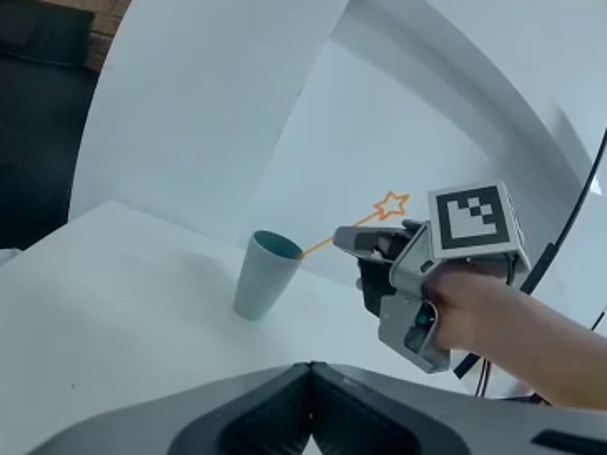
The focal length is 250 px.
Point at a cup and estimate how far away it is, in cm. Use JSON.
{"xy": [273, 258], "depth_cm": 31.7}
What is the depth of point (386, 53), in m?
0.585
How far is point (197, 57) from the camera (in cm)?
39.6
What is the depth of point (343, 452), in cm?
7.8
